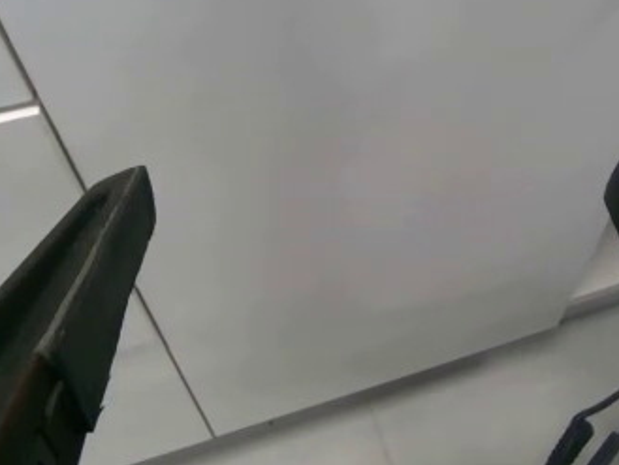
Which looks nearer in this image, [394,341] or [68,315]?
[68,315]

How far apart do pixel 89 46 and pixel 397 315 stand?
35.1 centimetres

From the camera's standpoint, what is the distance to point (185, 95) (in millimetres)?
287

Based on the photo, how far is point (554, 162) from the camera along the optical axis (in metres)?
0.418

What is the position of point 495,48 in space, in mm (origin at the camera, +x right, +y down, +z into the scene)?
(99, -97, 316)

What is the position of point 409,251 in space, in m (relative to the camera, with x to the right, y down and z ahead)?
(0.075, 0.014, 0.451)

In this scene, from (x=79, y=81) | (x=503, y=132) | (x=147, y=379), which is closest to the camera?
(x=79, y=81)

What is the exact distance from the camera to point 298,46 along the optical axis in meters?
0.281

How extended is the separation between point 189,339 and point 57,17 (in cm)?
26.7

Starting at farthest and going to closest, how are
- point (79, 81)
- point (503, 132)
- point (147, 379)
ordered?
point (147, 379) > point (503, 132) > point (79, 81)

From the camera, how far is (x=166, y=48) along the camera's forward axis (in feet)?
0.869

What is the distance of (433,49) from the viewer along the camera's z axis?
30.6 centimetres

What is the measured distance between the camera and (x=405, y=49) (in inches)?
11.83

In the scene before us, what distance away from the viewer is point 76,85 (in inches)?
10.53

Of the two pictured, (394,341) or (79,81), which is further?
(394,341)

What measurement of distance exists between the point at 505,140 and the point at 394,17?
0.448ft

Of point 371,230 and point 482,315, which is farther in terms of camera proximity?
point 482,315

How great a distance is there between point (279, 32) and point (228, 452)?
1.861 feet

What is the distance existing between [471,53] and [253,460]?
1.809ft

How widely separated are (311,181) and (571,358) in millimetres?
548

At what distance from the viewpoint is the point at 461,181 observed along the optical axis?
0.403m

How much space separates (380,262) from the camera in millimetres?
451

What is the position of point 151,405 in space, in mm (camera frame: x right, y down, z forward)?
(-129, 143, 523)
